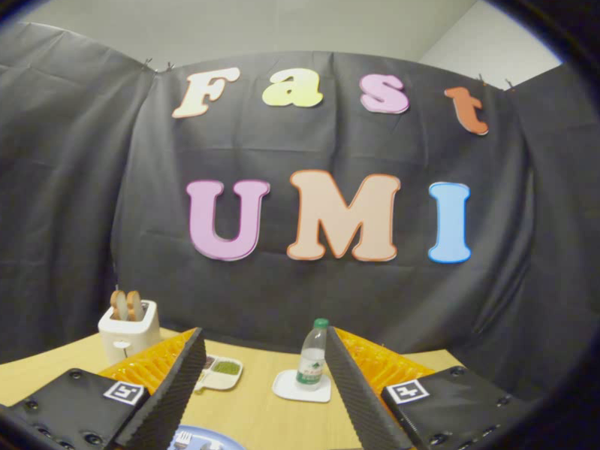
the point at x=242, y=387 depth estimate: 447 mm
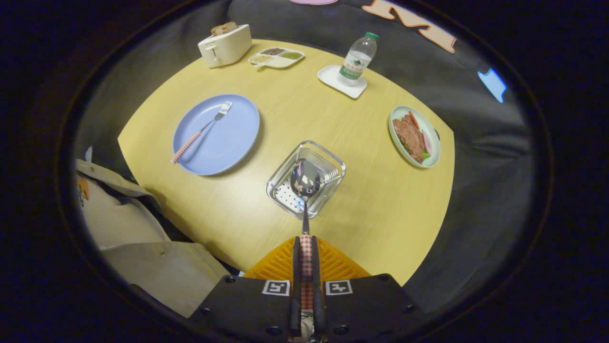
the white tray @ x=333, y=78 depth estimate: 361 mm
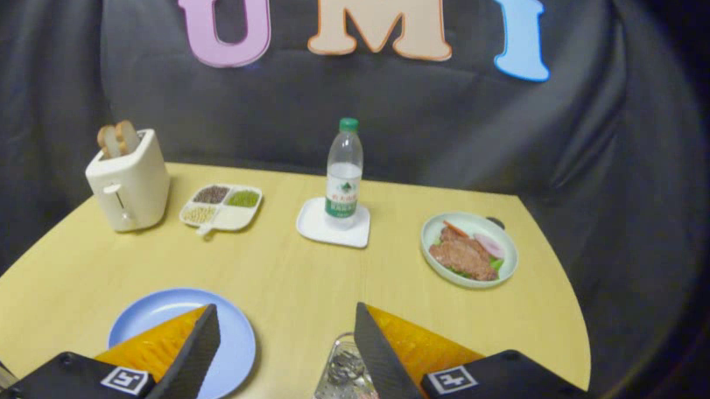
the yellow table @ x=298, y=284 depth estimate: 419 mm
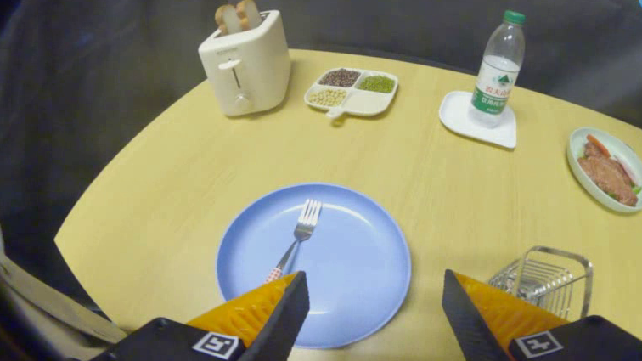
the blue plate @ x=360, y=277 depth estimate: 271 mm
